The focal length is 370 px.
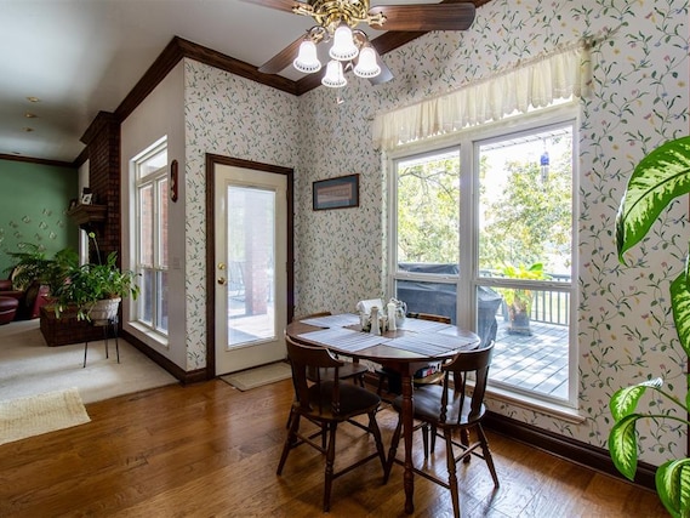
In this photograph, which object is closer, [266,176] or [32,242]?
[266,176]

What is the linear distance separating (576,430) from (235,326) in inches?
112

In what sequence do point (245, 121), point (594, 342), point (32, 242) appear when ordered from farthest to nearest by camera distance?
point (32, 242) → point (245, 121) → point (594, 342)

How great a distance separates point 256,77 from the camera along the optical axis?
362 cm

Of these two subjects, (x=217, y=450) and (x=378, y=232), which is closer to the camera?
(x=217, y=450)

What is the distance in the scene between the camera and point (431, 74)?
2758mm

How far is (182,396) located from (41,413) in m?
0.93

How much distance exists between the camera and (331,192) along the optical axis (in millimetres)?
3605

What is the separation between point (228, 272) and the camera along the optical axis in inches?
140

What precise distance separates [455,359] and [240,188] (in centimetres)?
275

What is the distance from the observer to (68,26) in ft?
9.68

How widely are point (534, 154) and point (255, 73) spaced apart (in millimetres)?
2663

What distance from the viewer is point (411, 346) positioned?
1.88 m

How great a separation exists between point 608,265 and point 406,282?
1463mm

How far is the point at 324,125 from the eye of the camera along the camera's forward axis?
3.70 m

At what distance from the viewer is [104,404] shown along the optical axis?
113 inches

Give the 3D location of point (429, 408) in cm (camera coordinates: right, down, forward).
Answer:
(42, 74, 185)

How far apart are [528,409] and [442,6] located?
2265 millimetres

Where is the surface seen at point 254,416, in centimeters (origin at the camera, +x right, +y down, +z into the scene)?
(-65, 113, 267)

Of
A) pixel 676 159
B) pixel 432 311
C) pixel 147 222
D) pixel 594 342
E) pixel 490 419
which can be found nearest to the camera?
pixel 676 159

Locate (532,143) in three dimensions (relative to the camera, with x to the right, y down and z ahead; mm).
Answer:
(1206, -739, 2365)

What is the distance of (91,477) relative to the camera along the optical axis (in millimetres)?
1972

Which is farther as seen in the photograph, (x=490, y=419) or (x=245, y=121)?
(x=245, y=121)
